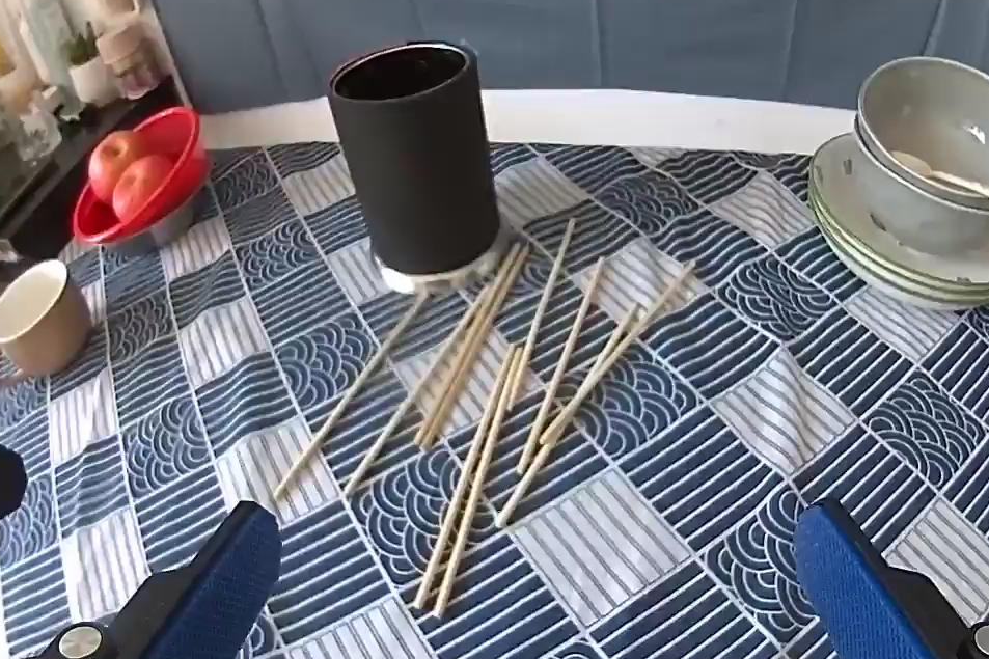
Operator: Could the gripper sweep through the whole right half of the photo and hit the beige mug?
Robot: No
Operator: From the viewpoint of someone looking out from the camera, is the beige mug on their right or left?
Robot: Left
